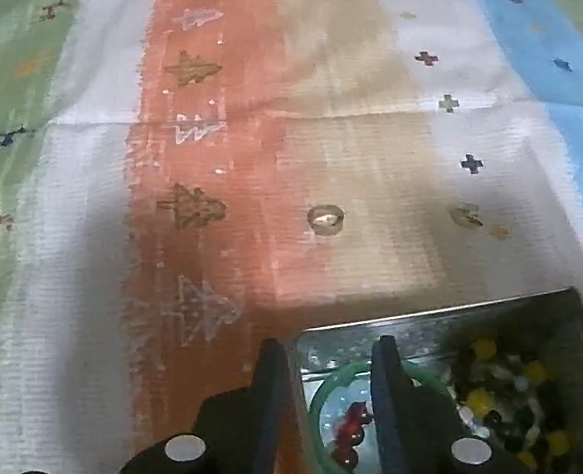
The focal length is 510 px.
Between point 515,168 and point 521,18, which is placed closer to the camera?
point 515,168

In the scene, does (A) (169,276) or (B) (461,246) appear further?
(B) (461,246)

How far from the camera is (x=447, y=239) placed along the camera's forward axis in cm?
30.7

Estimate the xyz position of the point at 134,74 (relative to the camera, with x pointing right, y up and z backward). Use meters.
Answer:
(-0.121, 0.123, -0.363)

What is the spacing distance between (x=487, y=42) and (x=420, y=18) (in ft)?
0.214

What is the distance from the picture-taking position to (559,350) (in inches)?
9.05

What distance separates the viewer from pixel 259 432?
86 millimetres

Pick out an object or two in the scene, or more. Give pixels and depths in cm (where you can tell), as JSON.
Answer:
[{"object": "multicoloured bead necklace", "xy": [510, 398]}, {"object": "striped cloth", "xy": [236, 82], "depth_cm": 36.7}, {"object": "green bangle", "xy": [329, 386]}, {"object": "clear ring", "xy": [325, 217]}]

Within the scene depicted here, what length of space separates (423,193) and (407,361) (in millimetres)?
122

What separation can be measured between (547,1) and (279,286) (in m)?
0.459

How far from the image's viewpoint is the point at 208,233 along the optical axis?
0.293 m

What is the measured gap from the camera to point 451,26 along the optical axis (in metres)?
0.426

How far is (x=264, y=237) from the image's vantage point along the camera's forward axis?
297mm

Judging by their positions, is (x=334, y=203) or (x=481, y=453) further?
(x=334, y=203)

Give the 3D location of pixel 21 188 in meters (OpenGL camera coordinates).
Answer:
(-0.179, 0.031, -0.303)

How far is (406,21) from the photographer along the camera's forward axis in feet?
1.394

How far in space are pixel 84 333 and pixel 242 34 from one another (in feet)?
0.890

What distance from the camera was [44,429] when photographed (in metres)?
0.224
